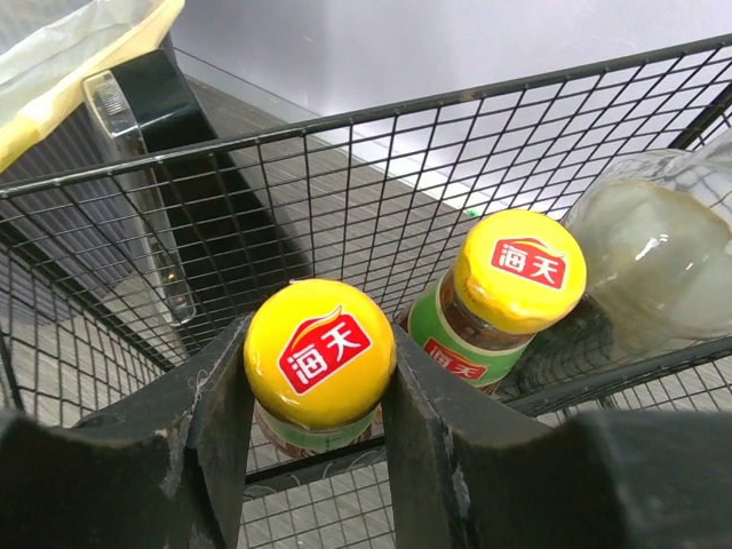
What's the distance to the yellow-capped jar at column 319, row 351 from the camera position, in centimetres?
10.7 centimetres

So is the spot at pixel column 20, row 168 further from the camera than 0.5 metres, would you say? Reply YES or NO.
NO

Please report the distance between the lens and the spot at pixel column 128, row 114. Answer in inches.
7.0 inches

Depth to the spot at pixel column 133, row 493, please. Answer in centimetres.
5.2 centimetres

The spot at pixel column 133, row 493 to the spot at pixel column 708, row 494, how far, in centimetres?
5.2 centimetres

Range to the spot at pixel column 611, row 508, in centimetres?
3.6 centimetres

